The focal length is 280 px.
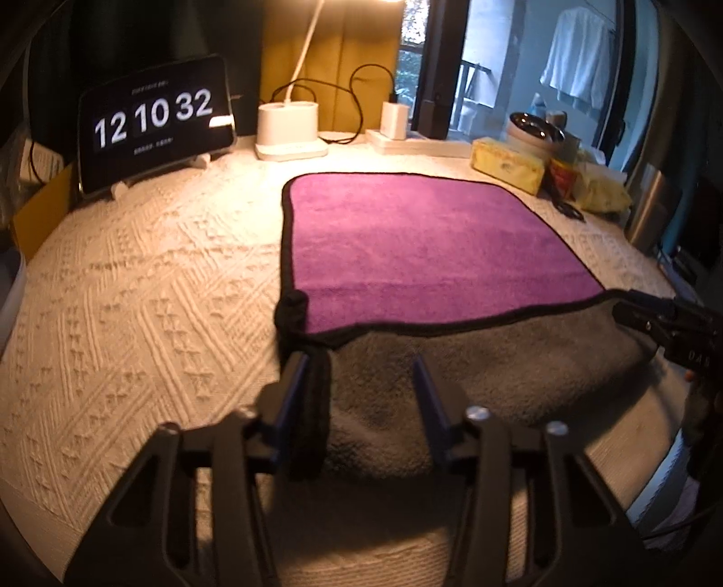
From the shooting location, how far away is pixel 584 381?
11.2 cm

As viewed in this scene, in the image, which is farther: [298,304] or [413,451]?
[298,304]

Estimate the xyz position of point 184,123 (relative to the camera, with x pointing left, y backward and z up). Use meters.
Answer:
(0.250, -0.281, 0.242)

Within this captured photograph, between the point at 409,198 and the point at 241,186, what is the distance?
0.181 meters

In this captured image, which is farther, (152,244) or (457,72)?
(457,72)

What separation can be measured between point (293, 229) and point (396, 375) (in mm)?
142

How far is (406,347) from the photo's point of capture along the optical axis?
0.443ft

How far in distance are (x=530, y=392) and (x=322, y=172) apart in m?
0.298

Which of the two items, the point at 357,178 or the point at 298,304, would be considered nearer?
the point at 298,304

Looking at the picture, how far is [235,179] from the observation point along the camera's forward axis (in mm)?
281

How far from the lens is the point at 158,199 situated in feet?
0.793

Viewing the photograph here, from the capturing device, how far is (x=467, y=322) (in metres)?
0.153

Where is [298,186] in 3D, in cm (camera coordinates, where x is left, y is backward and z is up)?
(6.4, -27.0, 11.1)

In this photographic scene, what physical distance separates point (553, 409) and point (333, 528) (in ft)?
0.368

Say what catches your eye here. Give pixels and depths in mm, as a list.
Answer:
- white desk lamp (293, 122): 341 mm
- black tablet clock (154, 124): 254 mm

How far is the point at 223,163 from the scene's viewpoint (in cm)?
31.9

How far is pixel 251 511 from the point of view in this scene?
4.0 centimetres

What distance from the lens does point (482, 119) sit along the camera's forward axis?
1.778 metres
